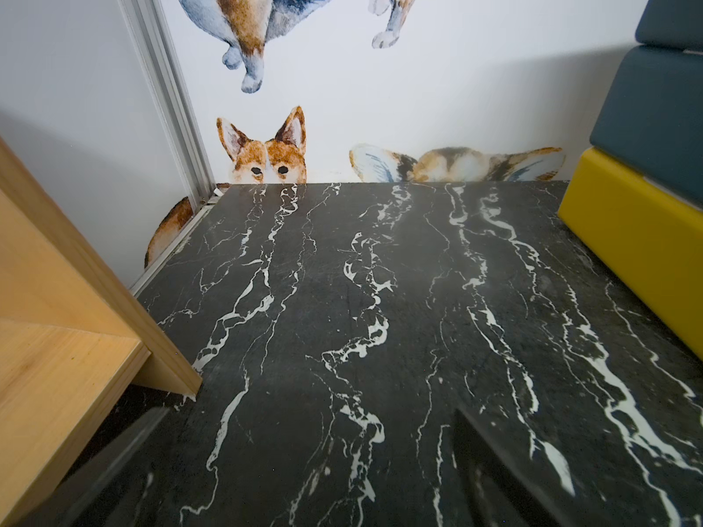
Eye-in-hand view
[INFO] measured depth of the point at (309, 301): 272 mm
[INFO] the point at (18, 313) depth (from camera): 150 mm
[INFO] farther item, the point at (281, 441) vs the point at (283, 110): the point at (283, 110)
